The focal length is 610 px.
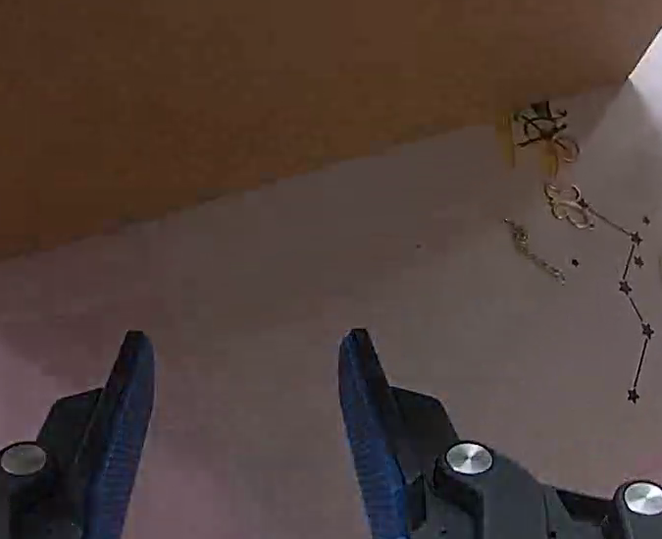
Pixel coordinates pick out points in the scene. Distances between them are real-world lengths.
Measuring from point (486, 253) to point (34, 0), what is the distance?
0.147 metres

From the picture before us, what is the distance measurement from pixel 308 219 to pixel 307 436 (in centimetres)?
6.4

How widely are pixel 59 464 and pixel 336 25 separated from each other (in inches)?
4.15

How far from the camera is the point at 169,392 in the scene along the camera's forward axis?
14.1cm

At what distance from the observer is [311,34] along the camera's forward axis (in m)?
0.126

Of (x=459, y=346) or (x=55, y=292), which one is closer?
(x=55, y=292)

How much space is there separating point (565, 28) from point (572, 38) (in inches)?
0.42

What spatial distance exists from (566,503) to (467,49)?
129 millimetres

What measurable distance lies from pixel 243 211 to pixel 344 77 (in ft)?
0.163

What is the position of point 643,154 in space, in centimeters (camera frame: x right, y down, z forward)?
(13.7, -4.5, 23.4)

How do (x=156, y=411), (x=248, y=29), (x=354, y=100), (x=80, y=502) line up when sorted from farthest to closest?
(x=354, y=100) → (x=156, y=411) → (x=248, y=29) → (x=80, y=502)

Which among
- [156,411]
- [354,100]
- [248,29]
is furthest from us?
[354,100]

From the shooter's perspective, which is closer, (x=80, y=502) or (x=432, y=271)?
(x=80, y=502)

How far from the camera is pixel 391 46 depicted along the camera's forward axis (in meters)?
0.146

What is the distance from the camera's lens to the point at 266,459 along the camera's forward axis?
139mm

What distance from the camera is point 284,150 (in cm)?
16.6

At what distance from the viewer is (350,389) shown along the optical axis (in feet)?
0.374

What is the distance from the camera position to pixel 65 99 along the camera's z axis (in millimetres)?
107

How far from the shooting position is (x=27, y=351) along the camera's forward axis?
0.445ft

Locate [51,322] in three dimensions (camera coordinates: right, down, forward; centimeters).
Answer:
(-7.0, 1.5, 14.1)

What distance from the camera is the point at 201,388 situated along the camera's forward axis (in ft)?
0.472

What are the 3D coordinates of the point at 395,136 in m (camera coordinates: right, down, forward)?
(0.021, -0.042, 0.192)

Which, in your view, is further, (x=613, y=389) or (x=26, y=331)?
(x=613, y=389)
